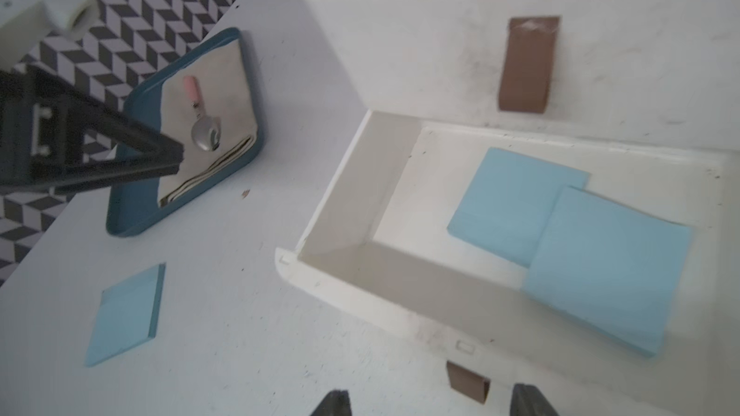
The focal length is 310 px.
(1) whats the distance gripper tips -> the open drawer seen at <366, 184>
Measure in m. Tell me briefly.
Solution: Looks like 0.167m.
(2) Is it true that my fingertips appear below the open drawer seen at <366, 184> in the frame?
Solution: Yes.
